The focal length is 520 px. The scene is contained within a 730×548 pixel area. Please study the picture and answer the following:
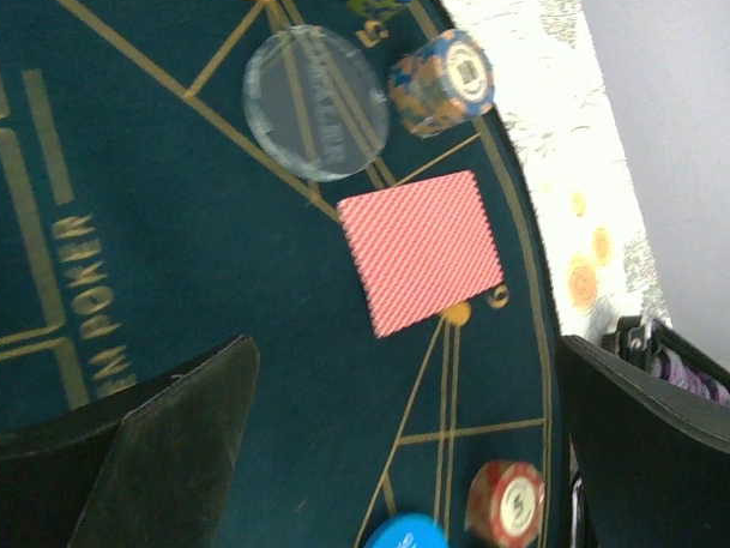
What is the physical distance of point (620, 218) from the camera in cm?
37.8

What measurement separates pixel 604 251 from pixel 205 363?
1.051ft

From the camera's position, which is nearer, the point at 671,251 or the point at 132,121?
the point at 132,121

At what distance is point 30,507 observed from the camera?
0.064m

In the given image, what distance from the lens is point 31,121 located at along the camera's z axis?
6.43 inches

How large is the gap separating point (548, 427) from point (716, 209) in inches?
10.50

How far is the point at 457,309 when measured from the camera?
0.849ft

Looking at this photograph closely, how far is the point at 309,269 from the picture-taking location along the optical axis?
213 mm

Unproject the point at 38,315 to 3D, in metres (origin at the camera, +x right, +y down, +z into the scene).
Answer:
(-0.095, 0.012, 0.159)

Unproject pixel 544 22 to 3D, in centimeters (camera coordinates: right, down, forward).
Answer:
(12.5, -17.4, 34.4)

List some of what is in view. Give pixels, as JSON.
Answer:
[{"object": "clear disc", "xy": [318, 101]}, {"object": "blue disc", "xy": [406, 540]}]

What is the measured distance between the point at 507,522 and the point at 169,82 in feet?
0.778

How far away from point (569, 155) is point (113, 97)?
0.922ft

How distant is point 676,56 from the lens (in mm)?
387

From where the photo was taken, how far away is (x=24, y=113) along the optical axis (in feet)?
0.533

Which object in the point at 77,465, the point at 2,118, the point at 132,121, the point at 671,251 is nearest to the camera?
the point at 77,465

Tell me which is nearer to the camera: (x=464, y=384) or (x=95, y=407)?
(x=95, y=407)

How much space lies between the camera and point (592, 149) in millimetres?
365
